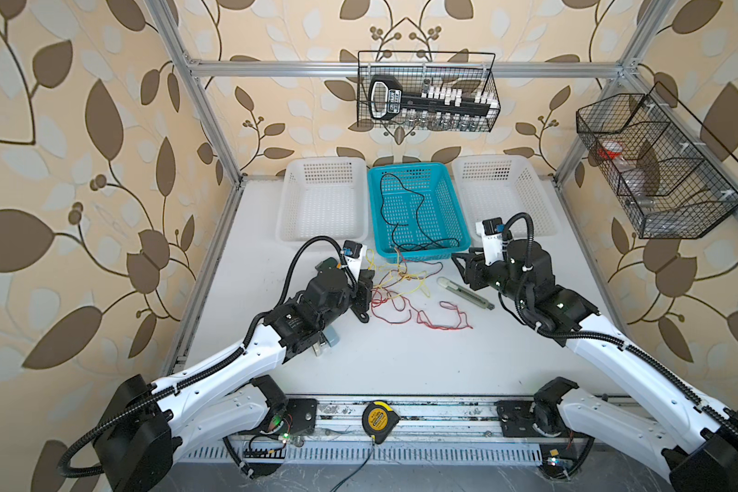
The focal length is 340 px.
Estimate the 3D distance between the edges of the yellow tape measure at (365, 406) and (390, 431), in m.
0.070
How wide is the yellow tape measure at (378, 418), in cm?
6.9
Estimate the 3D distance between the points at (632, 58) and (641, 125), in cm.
19.0
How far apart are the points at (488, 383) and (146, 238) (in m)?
0.870
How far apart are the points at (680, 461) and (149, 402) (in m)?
0.679
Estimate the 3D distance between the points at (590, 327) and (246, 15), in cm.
98.6
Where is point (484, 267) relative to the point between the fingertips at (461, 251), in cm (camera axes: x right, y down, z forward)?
2.2, 2.0, -10.0
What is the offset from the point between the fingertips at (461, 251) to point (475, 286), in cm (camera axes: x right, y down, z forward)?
0.7, 6.2, -9.1
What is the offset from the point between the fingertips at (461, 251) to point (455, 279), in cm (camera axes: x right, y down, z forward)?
2.8, 10.2, 18.2
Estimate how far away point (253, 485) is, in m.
0.680
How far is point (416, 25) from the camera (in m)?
0.861
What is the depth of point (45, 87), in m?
0.563
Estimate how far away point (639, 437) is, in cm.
50.1
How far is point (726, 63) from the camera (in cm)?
67.5
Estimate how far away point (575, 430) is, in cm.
61.8
